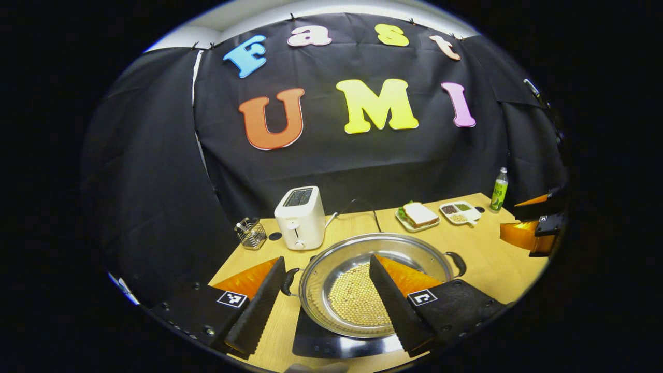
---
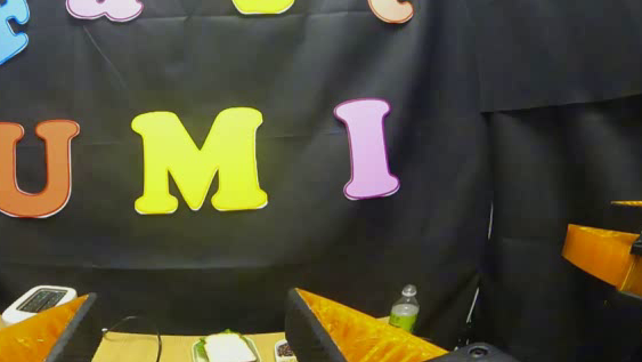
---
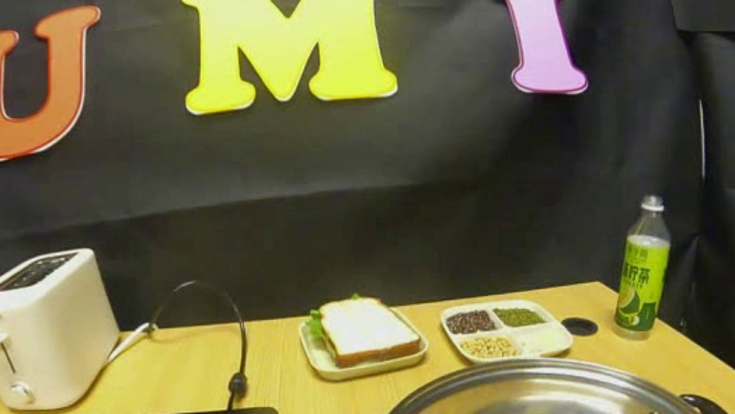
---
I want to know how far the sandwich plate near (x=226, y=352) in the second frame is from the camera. 0.684 m
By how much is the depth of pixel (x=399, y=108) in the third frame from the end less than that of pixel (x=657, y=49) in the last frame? 0.146 m
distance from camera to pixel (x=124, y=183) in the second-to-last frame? 0.793 m
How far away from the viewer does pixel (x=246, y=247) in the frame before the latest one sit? 0.896 m
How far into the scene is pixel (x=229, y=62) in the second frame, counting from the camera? 0.856 m
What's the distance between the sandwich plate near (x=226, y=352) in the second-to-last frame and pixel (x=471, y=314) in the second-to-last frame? 0.751 m
